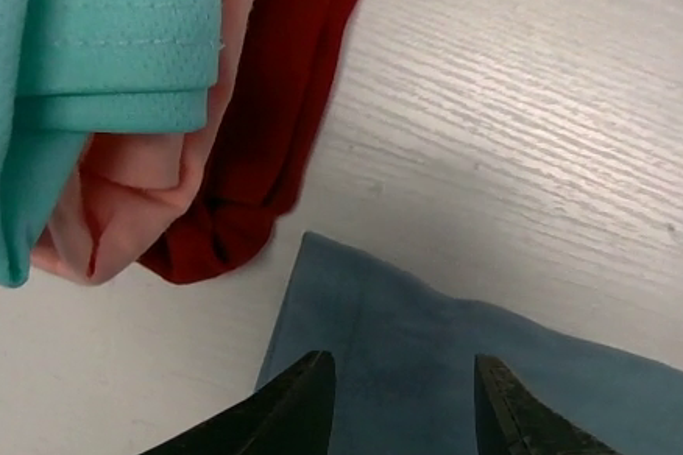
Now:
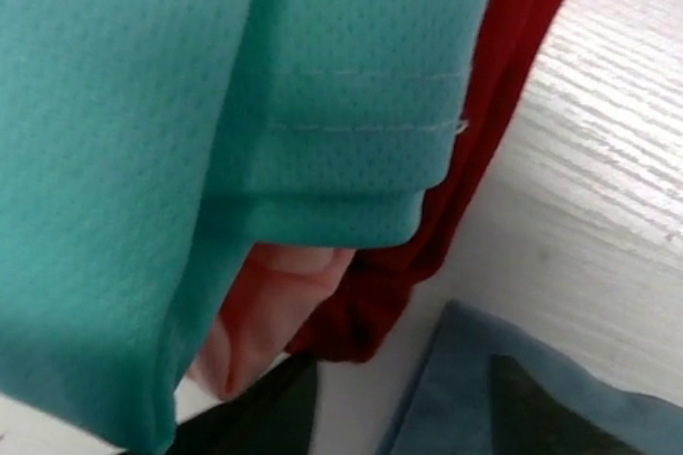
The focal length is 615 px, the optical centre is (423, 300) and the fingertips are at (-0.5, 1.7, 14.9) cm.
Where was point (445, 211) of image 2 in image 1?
[287, 154]
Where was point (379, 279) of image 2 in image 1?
[238, 213]
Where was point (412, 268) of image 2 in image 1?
[266, 203]
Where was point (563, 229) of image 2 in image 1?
[390, 167]
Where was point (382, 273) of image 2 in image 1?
[239, 208]
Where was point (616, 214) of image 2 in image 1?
[431, 150]
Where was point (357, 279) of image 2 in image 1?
[218, 214]
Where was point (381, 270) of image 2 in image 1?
[237, 205]
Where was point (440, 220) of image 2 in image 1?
[284, 162]
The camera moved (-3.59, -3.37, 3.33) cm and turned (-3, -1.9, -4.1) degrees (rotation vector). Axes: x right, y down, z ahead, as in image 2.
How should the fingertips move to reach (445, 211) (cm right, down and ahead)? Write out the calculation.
Match in image 1: (287, 154)
Lens distortion: small
Corrected for the turn = (287, 154) rotated by (3, 1.9, 4.1) degrees = (318, 112)
Disparity in x = 318 − 445 = -127 px
Pixels from centre = 318 − 423 = -105 px
Depth = (focal length × move right − pixels from centre × move ahead) / disparity = (615 × (-3.59) − (-105) × 3.33) / (-127) = (-2207.85 − (-349.65)) / (-127) = -1858.2 / (-127) = 14.6 cm
Right of the camera = (x − centre x) × depth / focal length = (445 − 423) × 14.6 / 615 = 0.5 cm
Down from the camera = (y − centre y) × depth / focal length = (211 − 300) × 14.6 / 615 = -2.1 cm
Offset = (right, down, depth) − fingertips = (0.5, -2.1, 14.6) − (-0.5, 1.7, 14.9) = (1.0, -3.8, -0.3) cm
If I closed now, would that point be between the fingertips? no
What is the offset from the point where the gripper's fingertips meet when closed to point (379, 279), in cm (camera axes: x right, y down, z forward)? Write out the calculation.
Match in image 1: (238, 213)
Lens distortion: small
Corrected for the turn = (238, 213) rotated by (3, 1.9, 4.1) degrees = (266, 169)
Disparity in x = 266 − 379 = -113 px
Pixels from centre = 266 − 423 = -157 px
Depth = (focal length × move right − pixels from centre × move ahead) / disparity = (615 × (-3.59) − (-157) × 3.33) / (-113) = (-2207.85 − (-522.81)) / (-113) = -1685.04 / (-113) = 14.9 cm
Right of the camera = (x − centre x) × depth / focal length = (379 − 423) × 14.9 / 615 = -1.1 cm
Down from the camera = (y − centre y) × depth / focal length = (279 − 300) × 14.9 / 615 = -0.5 cm
Offset = (right, down, depth) − fingertips = (-1.1, -0.5, 14.9) − (-0.5, 1.7, 14.9) = (-0.6, -2.2, 0.0) cm
If I closed now, would that point be between the fingertips? no
